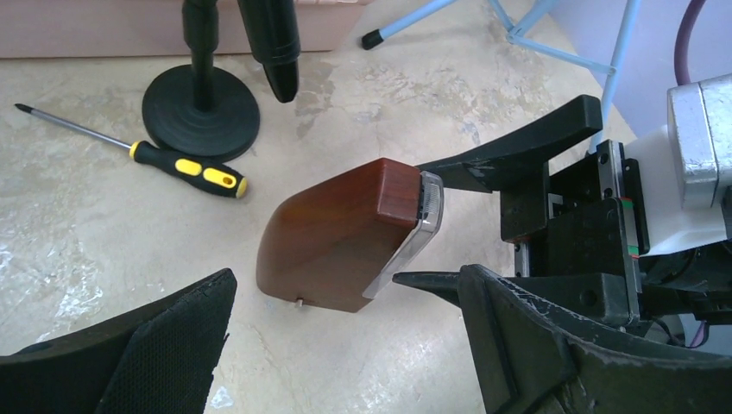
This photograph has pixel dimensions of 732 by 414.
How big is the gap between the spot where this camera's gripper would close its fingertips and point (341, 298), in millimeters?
187

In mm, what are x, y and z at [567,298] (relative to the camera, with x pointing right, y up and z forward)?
(94, -42, 177)

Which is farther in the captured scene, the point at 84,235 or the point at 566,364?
the point at 84,235

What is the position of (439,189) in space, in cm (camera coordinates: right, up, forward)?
(3.9, 1.2, 21.4)

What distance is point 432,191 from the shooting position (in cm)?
21.2

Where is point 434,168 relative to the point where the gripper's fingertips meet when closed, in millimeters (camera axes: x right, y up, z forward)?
(49, 53, 96)

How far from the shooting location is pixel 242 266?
0.348 metres

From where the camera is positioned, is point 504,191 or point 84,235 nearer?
point 504,191

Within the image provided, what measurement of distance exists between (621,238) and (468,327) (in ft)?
0.305

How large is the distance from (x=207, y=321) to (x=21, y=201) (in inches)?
11.69

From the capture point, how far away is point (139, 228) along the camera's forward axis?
32.5cm

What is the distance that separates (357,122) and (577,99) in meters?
0.287

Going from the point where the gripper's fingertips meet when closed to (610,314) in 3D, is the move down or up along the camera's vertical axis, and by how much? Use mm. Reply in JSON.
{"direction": "down", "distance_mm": 20}

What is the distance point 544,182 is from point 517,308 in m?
0.156

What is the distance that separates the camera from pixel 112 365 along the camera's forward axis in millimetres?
74

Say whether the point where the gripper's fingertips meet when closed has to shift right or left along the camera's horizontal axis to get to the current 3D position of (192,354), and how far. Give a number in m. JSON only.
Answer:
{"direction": "left", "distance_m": 0.045}

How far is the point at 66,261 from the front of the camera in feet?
0.977

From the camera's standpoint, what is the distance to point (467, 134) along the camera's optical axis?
1.681ft

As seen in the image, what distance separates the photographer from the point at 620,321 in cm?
16.0

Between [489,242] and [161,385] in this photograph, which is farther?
[489,242]

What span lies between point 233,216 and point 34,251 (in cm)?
15.2

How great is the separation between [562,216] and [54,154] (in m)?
0.401

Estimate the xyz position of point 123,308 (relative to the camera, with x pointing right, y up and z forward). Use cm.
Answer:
(-20.4, -8.1, 30.3)

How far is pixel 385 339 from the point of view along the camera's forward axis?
1.242 feet

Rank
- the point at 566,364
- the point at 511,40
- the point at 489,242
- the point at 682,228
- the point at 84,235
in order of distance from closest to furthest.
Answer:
the point at 566,364 → the point at 682,228 → the point at 84,235 → the point at 489,242 → the point at 511,40

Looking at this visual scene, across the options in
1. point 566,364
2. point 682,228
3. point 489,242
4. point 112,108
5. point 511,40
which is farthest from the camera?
point 511,40

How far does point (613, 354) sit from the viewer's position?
6.2 cm
